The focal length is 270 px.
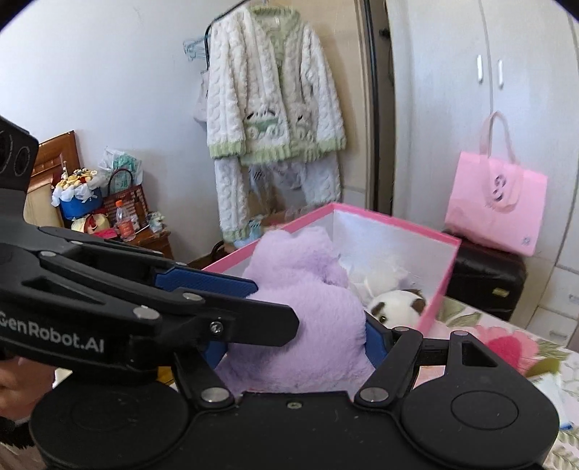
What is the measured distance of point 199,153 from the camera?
1375mm

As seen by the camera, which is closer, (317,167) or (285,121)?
(285,121)

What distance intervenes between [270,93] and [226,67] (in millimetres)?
186

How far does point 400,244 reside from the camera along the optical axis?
0.35 metres

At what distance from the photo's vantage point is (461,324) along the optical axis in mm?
312

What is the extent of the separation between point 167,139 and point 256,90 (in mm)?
678

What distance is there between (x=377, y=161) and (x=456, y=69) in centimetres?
45.0

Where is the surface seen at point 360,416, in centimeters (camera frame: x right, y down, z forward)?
(1.5, 3.5, 5.0)

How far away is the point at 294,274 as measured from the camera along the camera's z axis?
136 millimetres

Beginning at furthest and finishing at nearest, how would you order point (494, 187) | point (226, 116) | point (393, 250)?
point (226, 116) → point (494, 187) → point (393, 250)

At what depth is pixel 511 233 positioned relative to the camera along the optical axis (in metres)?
0.59

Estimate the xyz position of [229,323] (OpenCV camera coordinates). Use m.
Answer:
(-0.021, 0.023, 0.087)

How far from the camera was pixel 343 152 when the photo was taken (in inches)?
45.45

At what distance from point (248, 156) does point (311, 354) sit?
900 mm

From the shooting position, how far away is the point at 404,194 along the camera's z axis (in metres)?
0.95

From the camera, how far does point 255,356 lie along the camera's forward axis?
0.11 meters

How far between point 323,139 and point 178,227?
0.94m

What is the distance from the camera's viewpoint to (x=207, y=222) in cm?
156.4

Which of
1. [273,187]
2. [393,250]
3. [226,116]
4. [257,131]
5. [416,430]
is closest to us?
[416,430]

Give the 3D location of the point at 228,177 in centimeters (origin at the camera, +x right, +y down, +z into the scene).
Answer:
(-23.5, -28.5, 93.5)

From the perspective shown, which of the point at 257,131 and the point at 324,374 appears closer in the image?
the point at 324,374

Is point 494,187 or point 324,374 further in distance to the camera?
point 494,187

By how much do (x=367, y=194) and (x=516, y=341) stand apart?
1029 mm
